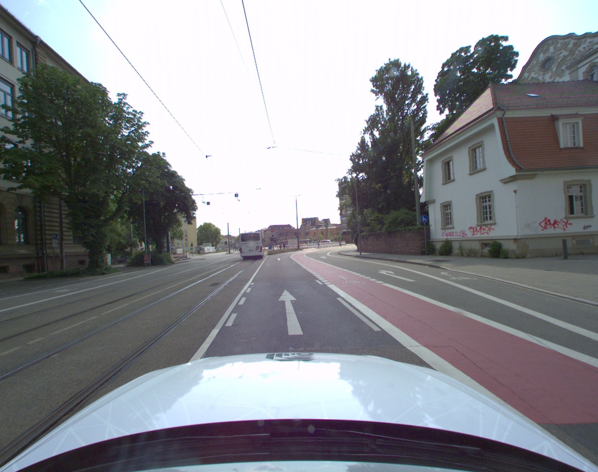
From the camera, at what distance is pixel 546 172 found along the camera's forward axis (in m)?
15.7

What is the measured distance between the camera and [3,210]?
20.0m

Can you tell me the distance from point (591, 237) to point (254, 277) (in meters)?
17.4

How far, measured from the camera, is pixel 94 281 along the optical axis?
17.7m

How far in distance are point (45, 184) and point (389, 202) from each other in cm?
3353

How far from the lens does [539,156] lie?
1583cm

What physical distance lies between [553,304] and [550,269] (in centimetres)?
605

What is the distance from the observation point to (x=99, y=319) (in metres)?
6.48

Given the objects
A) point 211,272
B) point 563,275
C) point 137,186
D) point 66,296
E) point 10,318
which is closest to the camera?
point 10,318

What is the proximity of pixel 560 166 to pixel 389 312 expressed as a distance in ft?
49.3

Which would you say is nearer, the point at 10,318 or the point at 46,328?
the point at 46,328

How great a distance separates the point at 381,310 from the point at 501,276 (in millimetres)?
7022

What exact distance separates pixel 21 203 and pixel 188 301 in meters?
22.7

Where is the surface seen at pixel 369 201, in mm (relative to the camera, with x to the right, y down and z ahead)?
(8620, -4264, 36965)

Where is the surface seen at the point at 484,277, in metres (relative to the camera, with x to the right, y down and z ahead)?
(6.77, 1.50, 11.04)

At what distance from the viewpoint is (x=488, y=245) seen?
18.1 m

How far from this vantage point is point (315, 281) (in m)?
11.6

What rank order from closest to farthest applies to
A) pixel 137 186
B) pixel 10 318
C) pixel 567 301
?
1. pixel 567 301
2. pixel 10 318
3. pixel 137 186

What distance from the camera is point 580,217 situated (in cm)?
1591

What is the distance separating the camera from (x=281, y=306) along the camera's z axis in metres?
6.95

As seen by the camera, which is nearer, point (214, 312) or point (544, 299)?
point (214, 312)

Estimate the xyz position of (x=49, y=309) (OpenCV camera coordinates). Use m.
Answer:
(-7.41, 2.15, 8.24)

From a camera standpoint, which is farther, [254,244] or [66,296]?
[254,244]
